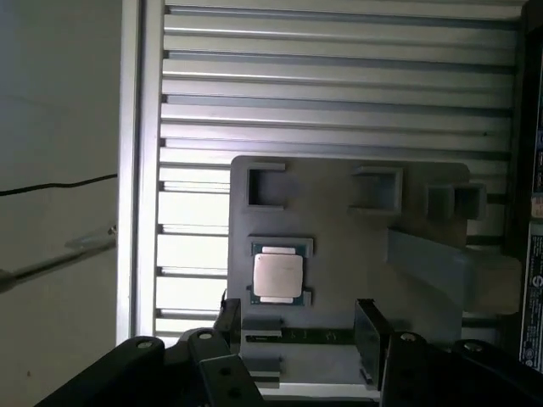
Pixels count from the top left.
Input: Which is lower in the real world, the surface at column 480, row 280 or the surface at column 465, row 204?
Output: surface at column 465, row 204
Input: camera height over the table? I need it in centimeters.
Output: 30.9
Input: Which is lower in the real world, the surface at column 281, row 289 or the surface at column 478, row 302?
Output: surface at column 281, row 289
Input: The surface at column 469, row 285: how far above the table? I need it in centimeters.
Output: 14.3
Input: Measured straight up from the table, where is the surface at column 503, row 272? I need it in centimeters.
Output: 14.6
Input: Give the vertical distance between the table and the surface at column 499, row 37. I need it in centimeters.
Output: 0.0
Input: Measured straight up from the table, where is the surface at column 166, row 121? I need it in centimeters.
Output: 0.0
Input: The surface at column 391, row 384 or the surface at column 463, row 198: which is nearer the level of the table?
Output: surface at column 463, row 198
